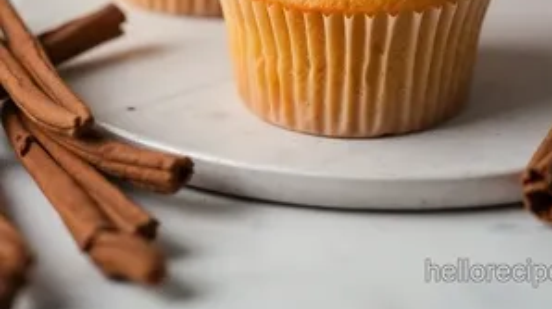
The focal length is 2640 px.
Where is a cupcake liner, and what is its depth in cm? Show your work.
Position in the image: (352, 65)
Opposite edges: (234, 61), (471, 69)
Size in pixels = sqrt((471 - 234)^2 + (69 - 61)^2) = 237 px
Physical size ≈ 5.8 cm
Depth = focal length * physical size / size in pixels = 2640 * 5.8 / 237 = 64.6 cm
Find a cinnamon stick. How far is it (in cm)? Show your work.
Position in the image: (134, 163)
Opposite edges: (60, 139), (189, 178)
Size in pixels = sqrt((189 - 60)^2 + (178 - 139)^2) = 135 px
Physical size ≈ 3.2 cm
Depth = focal length * physical size / size in pixels = 2640 * 3.2 / 135 = 62.6 cm
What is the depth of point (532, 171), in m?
0.62
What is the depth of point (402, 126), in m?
0.65
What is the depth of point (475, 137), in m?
0.65
